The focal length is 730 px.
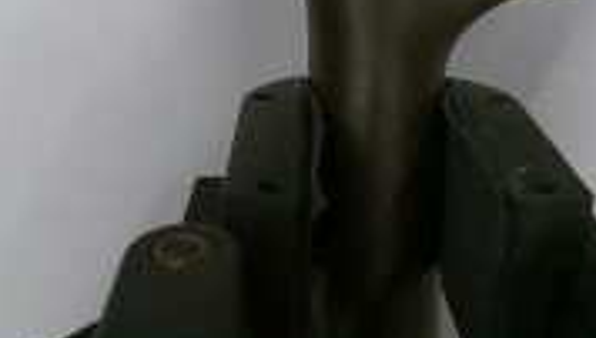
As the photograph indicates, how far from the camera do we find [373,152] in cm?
9.5

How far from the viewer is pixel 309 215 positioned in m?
0.081

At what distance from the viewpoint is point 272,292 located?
0.079m

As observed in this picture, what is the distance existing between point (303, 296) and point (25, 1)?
92mm

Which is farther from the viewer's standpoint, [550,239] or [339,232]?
[339,232]

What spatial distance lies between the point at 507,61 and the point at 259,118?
0.056 metres

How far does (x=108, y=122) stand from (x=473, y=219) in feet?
0.258

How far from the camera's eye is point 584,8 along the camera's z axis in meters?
0.126

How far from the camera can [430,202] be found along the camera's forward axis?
0.318 ft

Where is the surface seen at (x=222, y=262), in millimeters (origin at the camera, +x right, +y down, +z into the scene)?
(-7, 9, 72)

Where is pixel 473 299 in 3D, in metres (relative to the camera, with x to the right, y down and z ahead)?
(0.020, 0.015, 0.084)

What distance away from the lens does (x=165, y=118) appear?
13.6cm

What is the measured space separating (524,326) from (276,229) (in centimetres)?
2.9

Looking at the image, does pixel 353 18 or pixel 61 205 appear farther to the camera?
pixel 61 205

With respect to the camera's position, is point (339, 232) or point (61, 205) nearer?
point (339, 232)

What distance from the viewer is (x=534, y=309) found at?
0.254 ft

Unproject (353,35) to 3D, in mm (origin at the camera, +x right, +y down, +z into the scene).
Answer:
(7, -17, 92)

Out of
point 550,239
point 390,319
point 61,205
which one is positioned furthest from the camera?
point 61,205

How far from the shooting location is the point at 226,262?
72mm

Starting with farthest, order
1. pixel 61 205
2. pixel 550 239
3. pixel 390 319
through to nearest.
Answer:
pixel 61 205, pixel 390 319, pixel 550 239

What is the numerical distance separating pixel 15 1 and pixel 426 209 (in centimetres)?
9.2

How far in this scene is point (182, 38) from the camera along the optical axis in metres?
0.136
